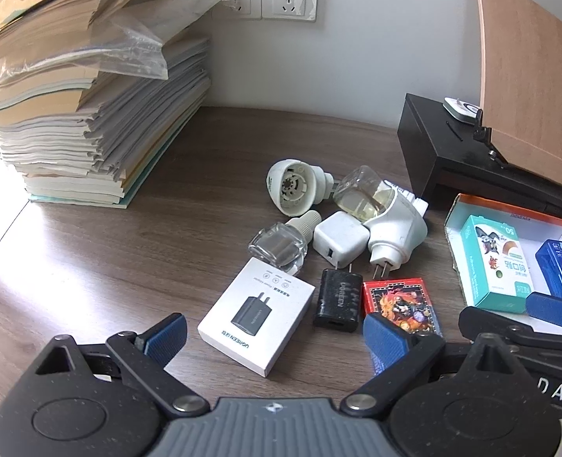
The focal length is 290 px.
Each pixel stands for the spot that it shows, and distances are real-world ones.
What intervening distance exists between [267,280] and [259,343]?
0.169 ft

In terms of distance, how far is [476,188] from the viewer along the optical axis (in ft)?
0.939

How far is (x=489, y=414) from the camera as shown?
0.141 ft

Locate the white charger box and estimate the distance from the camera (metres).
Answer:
[256,315], 0.203 metres

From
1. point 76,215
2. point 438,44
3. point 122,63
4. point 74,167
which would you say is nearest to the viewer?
point 122,63

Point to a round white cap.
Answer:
(291, 186)

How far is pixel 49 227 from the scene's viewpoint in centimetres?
29.1

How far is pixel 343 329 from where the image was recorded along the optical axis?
0.220 metres

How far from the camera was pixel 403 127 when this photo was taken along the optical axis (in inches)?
16.30

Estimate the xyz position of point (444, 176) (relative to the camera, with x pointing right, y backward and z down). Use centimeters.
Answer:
(18.2, -28.6, -6.1)

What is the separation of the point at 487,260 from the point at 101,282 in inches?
14.90

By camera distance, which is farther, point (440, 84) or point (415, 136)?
point (440, 84)

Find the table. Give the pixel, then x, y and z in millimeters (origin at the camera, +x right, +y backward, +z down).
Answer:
[121, 256], at (-163, -266, 27)

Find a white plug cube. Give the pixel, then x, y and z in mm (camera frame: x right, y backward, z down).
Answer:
(340, 239), at (52, -253, 9)

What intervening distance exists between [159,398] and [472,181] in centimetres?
35.1

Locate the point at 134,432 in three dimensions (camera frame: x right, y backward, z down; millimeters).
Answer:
(-30, -44, 41)

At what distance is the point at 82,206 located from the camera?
0.315m

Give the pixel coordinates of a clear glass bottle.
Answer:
[280,248]

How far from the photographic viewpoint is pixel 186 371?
19.5 centimetres

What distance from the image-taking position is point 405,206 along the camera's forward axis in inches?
9.58

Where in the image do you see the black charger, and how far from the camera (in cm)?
(336, 301), 21.8 cm

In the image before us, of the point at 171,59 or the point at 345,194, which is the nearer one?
the point at 345,194

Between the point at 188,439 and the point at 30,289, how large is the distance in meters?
0.318
